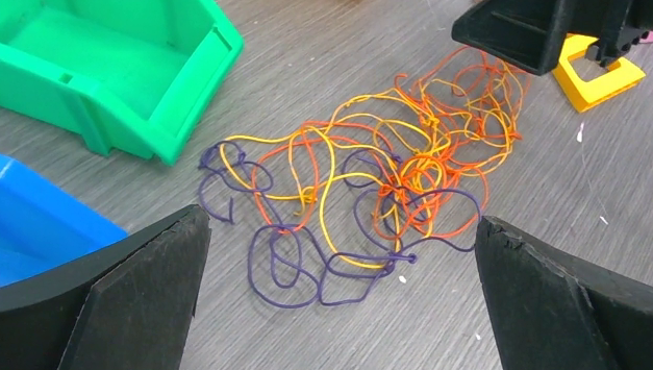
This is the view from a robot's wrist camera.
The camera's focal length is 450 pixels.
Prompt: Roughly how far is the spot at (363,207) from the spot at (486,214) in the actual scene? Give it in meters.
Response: 0.098 meters

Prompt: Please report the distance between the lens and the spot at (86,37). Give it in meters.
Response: 0.367 meters

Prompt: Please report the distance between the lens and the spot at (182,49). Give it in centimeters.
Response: 36.8 centimeters

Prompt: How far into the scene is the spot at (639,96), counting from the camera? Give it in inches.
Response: 17.4 inches

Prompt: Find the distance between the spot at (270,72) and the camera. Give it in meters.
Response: 0.382 meters

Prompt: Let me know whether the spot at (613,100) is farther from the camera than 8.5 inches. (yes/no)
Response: yes

